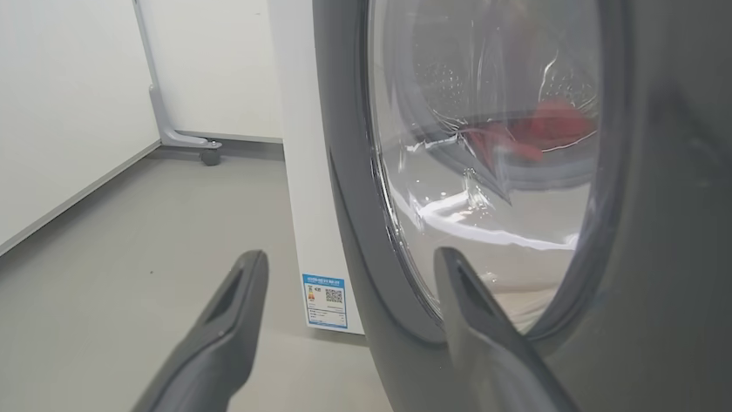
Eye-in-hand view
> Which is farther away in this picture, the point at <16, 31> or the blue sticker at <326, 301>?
point at <16, 31>
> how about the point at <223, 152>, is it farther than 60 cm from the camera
Yes.
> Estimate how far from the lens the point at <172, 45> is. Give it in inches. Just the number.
39.2
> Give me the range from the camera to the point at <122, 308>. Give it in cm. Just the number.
69.4
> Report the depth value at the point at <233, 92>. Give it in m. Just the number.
1.037
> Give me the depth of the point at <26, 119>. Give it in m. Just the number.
0.772
